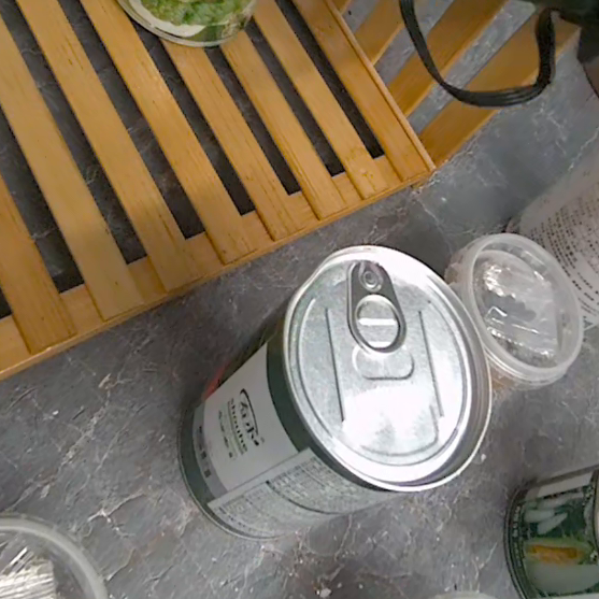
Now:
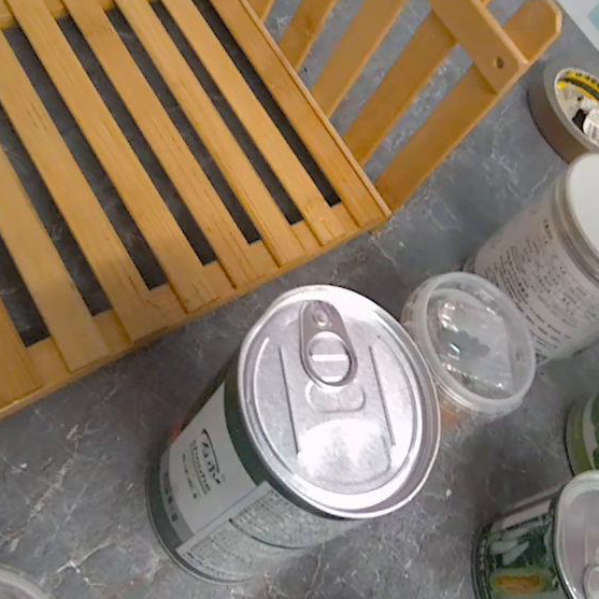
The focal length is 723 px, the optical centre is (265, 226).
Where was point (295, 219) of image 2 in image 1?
[336, 171]
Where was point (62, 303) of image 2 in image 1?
[96, 249]
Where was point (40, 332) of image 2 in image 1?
[73, 278]
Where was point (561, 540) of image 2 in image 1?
out of view
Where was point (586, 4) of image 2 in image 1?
out of view
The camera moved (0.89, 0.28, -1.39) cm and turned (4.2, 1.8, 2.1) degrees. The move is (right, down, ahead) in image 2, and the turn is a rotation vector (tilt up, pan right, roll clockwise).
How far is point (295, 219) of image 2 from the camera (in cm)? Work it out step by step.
Same point in image 1: (336, 171)
Lens distortion: small
Corrected for the turn = (336, 171) rotated by (-4.2, -1.8, -2.1) degrees = (312, 222)
Disparity in x = 312 − 295 = 17 px
Pixels from centre = 312 − 265 = 47 px
Depth = (focal length × move right − pixels from centre × move ahead) ÷ disparity = (723 × 0.89 − 47 × (-1.39)) ÷ 17 = (643.47 − (-65.33)) ÷ 17 = 708.8 ÷ 17 = 41.7 cm
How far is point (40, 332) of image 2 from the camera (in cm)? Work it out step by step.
Same point in image 1: (73, 278)
Lens distortion: small, but non-square pixels can throw off triangulation
Depth ≈ 32.5 cm
